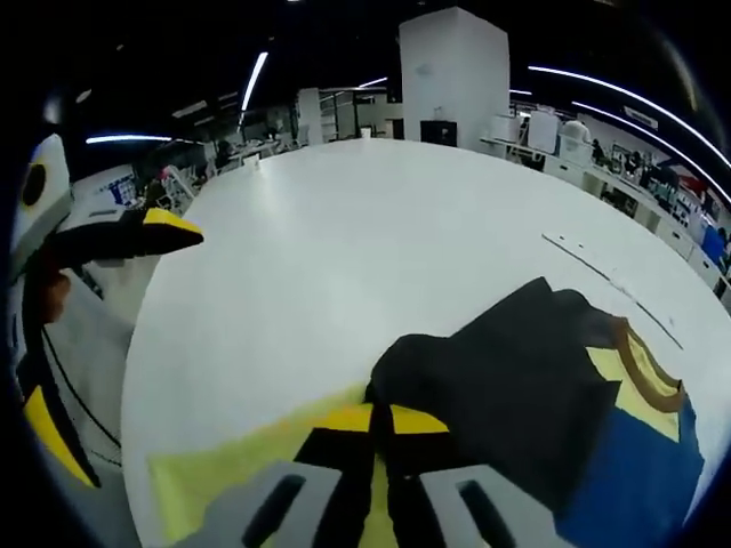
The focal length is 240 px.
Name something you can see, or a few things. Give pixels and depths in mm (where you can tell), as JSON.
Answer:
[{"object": "yellow sheet", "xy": [241, 480], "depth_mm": 95}, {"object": "garment", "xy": [537, 388], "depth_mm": 125}, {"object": "white pillar", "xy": [451, 70]}]

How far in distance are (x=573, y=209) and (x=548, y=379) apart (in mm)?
489

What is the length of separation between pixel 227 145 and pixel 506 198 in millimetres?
5937

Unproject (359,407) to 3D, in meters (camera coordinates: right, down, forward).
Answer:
(-0.008, 0.052, 0.103)

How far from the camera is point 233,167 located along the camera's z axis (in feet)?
12.94

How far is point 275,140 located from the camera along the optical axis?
162.54 inches

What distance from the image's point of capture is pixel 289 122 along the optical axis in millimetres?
4453

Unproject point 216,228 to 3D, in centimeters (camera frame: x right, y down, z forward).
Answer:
(-31.6, -12.9, 38.9)

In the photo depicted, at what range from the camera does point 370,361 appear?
0.544 ft

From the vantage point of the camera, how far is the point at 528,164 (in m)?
2.69

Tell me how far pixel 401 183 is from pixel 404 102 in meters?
2.77

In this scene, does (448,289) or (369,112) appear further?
(369,112)

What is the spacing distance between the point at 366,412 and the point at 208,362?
6.11 inches

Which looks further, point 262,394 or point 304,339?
point 304,339

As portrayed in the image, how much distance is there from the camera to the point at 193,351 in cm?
17.3

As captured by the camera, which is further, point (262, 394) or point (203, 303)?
point (203, 303)

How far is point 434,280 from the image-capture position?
0.747ft

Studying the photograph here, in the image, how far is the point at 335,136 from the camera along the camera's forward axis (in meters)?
4.93
